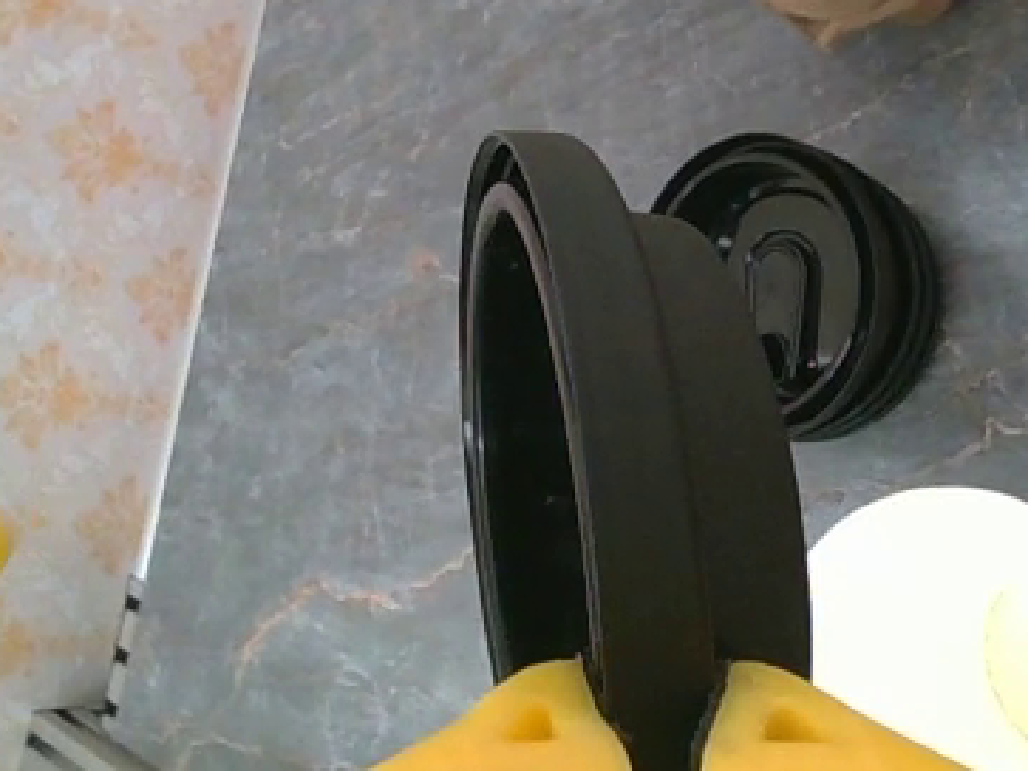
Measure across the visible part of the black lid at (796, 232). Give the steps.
Actual span ≈ 9.3 cm
Opposite edges: (738, 136), (898, 400)
Span in the image = √((898 - 738)² + (400 - 136)²) = 309 px
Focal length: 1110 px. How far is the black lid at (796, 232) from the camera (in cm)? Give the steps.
Depth = focal length · actual span / span in the image = 1110 · 9.3 / 309 = 33.4 cm
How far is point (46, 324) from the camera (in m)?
0.62
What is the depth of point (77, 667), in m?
0.65
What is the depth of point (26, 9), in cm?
59.1
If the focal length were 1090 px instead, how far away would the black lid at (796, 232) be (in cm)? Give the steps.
Depth = focal length · actual span / span in the image = 1090 · 9.3 / 309 = 32.8 cm
